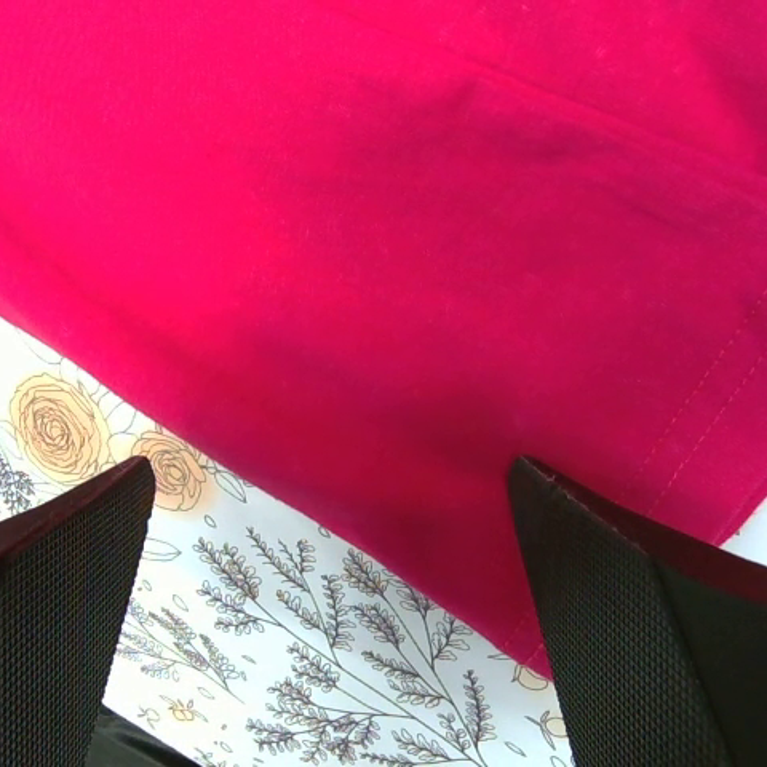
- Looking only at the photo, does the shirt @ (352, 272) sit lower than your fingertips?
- No.
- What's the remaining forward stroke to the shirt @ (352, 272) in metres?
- Around 0.037 m forward.
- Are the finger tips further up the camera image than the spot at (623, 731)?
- Yes.
